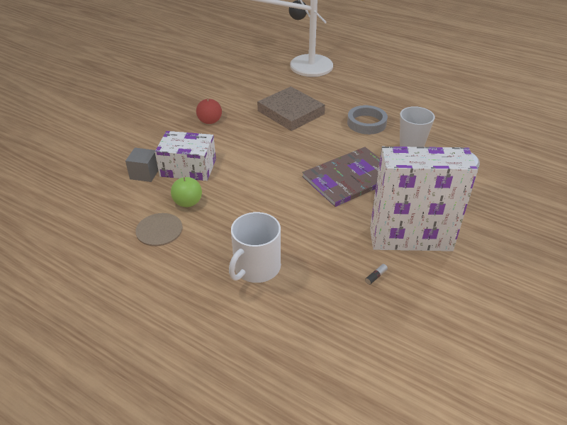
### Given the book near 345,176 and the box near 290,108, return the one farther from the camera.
The box

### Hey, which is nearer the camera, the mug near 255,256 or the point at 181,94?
The mug near 255,256

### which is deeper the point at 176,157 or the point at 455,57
The point at 455,57

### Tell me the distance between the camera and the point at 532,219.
~110.9 centimetres

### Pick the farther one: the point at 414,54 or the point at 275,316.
The point at 414,54

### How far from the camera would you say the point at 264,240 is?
~102.5 centimetres

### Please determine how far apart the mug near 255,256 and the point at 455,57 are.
~108.2 centimetres

